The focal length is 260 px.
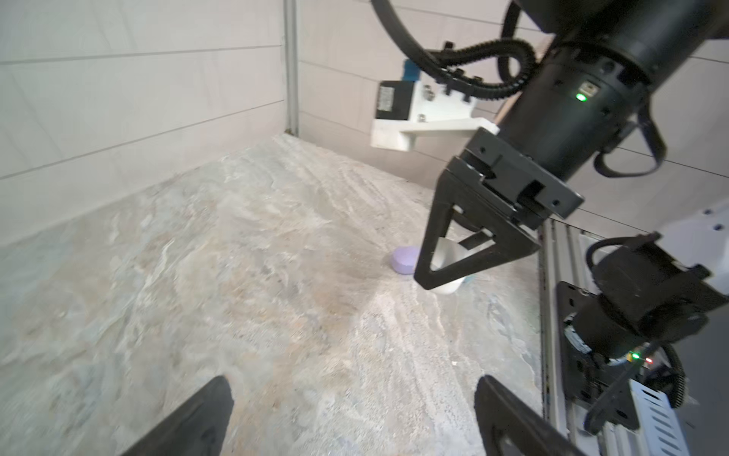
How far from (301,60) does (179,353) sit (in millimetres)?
711

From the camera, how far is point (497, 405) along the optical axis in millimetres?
78

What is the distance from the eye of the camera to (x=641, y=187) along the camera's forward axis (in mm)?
490

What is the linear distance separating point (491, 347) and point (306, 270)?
0.280 m

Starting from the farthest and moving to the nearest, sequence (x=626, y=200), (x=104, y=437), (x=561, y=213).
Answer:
(x=626, y=200)
(x=104, y=437)
(x=561, y=213)

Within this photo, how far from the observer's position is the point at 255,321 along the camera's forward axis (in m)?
0.327

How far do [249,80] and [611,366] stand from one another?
84.3cm

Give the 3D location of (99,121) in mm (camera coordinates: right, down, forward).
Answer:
(-421, -190, 425)

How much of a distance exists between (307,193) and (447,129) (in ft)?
1.341

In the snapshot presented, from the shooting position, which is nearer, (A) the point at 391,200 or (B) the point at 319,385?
(B) the point at 319,385

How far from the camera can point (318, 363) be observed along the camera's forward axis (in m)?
0.300

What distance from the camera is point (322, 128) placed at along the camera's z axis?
0.773m

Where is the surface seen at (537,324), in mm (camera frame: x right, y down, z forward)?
(277, 114, 378)

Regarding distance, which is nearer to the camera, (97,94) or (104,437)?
(104,437)

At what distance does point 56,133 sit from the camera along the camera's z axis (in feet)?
1.273

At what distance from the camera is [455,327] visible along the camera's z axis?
35.7 centimetres

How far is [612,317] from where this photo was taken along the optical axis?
1.020ft

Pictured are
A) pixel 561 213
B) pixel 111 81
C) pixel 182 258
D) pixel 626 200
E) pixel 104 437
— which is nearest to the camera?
pixel 561 213

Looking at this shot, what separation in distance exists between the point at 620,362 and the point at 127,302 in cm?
64.1

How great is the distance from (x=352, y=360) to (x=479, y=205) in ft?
0.765

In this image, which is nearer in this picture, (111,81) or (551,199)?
(551,199)

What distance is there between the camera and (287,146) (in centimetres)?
69.9

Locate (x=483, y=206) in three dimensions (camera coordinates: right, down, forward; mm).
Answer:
(75, -19, 146)
